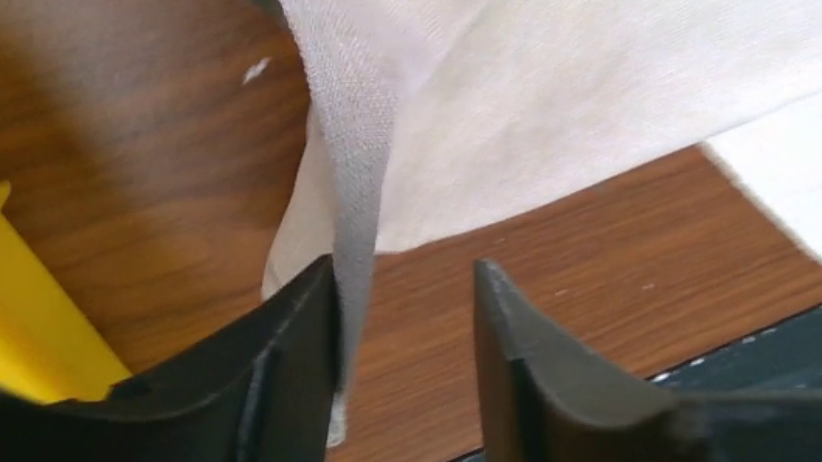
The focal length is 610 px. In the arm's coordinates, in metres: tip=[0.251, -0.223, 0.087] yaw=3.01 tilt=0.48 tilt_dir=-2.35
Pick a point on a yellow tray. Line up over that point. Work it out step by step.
Yellow tray: pixel (13, 334)
Where the gripper would land: (353, 153)
Gap right in the picture: about -0.091 m
Gap up in the picture: about -0.008 m
Picture right, in the arm's axes = (cos(yaw), sin(yaw)) = (cos(3.01), sin(3.01)) = (-0.991, 0.131)
Picture up, in the arm's axes = (-sin(yaw), cos(yaw)) = (-0.131, -0.991)
Move = gap right * picture right + gap up * picture up = -0.091 * (-0.991, 0.131) + (-0.008) * (-0.131, -0.991) = (0.091, -0.004) m
Target = tip + move = (0.251, -0.223) + (0.091, -0.004) = (0.342, -0.227) m
Distance to move = sqrt(0.091^2 + (-0.004)^2) = 0.091 m
Lined up already (within 0.02 m)? 0.091 >= 0.02, so no
